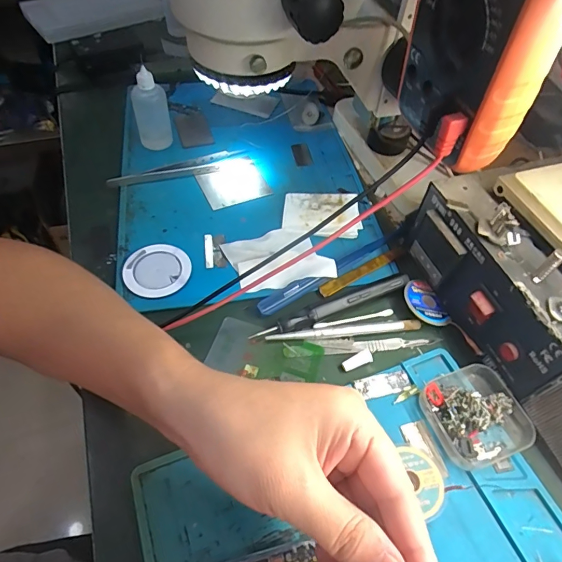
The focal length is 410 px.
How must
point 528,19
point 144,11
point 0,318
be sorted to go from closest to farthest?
point 528,19 → point 0,318 → point 144,11

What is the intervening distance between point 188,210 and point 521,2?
0.994ft

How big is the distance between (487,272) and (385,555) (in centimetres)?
19.6

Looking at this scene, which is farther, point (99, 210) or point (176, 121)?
point (176, 121)

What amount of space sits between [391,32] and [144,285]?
0.286 m

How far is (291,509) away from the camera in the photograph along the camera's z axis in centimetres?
17.4

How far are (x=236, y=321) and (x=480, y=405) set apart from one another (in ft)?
0.618

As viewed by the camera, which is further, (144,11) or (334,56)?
(144,11)

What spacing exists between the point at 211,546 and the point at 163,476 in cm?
5.1

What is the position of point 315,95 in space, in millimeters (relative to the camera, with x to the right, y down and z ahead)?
(45, -239, 525)

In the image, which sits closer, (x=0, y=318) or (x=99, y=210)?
(x=0, y=318)

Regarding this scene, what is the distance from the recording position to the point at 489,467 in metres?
0.272

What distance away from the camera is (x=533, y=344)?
264 millimetres

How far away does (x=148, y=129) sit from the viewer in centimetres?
44.1

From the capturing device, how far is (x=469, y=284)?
0.305 m

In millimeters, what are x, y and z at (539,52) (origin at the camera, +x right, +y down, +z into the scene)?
(122, -108, 192)

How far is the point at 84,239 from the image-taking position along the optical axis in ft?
1.266

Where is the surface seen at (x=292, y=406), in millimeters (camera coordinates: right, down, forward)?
(5, 59, 192)

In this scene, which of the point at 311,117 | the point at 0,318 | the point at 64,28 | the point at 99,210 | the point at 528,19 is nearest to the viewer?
the point at 528,19

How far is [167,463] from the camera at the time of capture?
267 millimetres

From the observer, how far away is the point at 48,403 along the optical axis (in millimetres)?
1020

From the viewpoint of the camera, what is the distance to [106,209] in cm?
40.0

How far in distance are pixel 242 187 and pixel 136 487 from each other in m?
0.286
